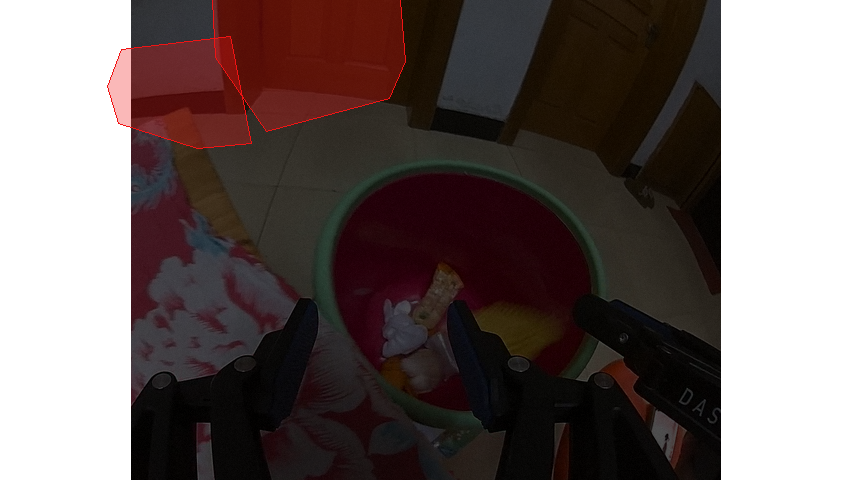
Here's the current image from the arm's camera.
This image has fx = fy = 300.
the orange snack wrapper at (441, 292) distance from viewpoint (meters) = 0.440
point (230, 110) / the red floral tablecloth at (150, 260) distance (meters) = 1.342
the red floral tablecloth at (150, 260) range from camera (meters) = 0.137
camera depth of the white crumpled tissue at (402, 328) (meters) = 0.413
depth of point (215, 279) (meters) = 0.148
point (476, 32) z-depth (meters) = 0.977
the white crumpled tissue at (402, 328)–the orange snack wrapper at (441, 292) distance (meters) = 0.078
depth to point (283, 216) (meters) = 0.854
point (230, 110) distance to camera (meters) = 1.085
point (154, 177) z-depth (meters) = 0.177
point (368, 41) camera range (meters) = 1.155
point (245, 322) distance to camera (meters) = 0.141
